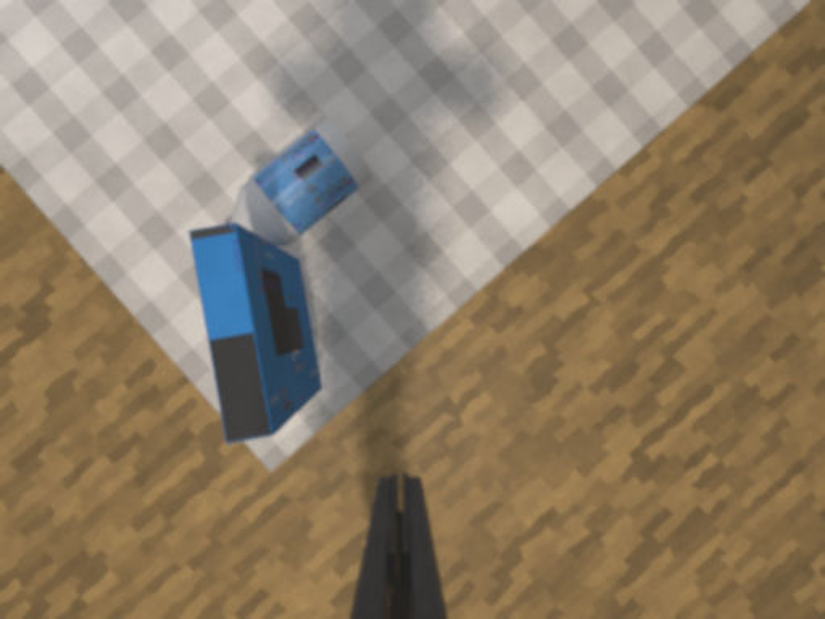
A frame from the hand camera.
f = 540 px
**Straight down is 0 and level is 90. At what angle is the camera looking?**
Approximately 2 deg.

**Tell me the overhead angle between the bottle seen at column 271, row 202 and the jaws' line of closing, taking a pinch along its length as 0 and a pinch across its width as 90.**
Approximately 39 deg.

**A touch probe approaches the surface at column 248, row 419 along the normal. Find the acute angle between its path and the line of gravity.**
Approximately 0 deg.

